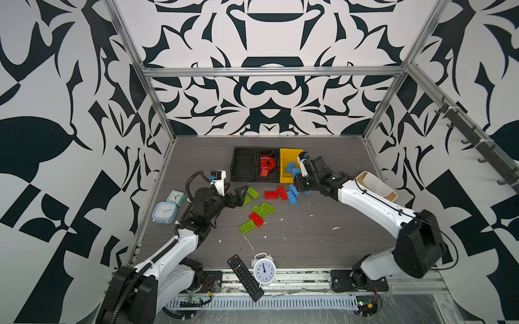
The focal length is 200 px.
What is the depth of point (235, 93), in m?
1.069
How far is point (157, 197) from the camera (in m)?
1.029
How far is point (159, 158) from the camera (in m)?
1.168
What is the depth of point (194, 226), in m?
0.625
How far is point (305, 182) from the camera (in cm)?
75.5
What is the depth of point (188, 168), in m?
1.112
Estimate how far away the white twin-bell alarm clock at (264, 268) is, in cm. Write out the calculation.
True size: about 8.8 cm
Endpoints: (252, 271), (276, 265)
Size in the image = sqrt((276 - 252)^2 + (271 - 265)^2) = 25 px
Distance = focal length * true size / size in the image = 200 * 8.8 / 25 = 70.4 cm
